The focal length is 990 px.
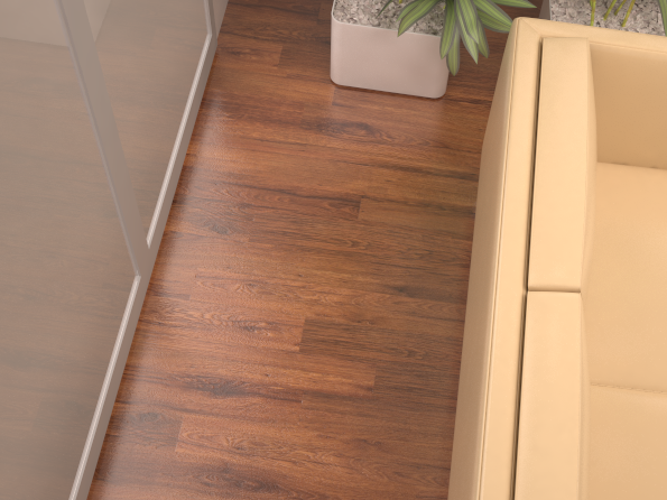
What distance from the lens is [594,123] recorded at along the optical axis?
2528 millimetres

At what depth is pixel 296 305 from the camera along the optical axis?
314 cm

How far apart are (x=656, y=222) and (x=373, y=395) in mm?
975

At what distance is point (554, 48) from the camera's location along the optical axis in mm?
2631

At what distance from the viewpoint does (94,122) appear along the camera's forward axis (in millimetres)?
2455

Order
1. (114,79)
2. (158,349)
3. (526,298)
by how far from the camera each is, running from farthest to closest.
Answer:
(158,349)
(114,79)
(526,298)

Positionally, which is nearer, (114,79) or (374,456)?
(114,79)

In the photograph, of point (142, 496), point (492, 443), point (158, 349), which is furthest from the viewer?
point (158, 349)

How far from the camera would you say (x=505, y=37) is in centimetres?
380

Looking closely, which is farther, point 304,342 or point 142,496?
point 304,342

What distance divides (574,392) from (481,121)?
5.53 feet

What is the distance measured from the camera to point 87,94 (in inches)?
93.3

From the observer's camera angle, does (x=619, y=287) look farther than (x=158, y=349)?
No

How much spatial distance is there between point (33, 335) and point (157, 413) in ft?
2.56

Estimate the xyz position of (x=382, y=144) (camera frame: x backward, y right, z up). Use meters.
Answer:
(-3.50, 0.18, 0.37)

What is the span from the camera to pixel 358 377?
300 centimetres

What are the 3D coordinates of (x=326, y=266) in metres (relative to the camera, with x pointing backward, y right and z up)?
(-3.22, -0.02, -0.05)

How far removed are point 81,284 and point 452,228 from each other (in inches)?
51.7

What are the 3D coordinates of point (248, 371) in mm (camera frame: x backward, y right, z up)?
(-3005, -258, -370)

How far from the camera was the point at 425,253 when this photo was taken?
3252mm

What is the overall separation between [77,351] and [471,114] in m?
1.72

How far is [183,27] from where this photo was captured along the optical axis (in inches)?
126

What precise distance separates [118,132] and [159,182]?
0.53m
